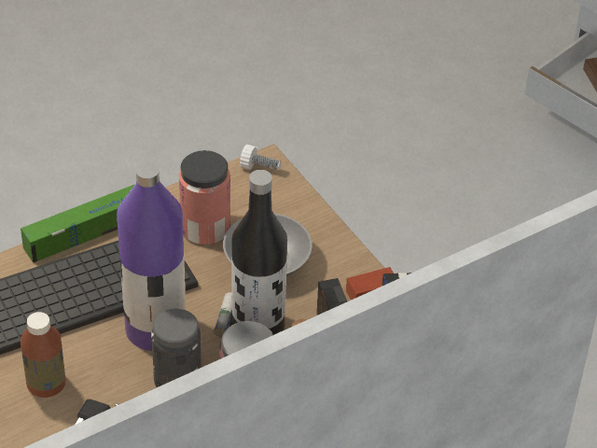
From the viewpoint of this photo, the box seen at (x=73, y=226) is 241 centimetres away.
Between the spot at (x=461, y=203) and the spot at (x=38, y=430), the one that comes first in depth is the spot at (x=38, y=430).
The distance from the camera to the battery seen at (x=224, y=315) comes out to 233 centimetres.
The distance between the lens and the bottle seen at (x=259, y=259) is 218 centimetres.
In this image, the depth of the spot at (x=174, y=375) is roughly 220 centimetres.
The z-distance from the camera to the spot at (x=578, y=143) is 376 centimetres.
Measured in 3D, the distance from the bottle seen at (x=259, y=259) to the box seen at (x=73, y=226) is 37 centimetres.
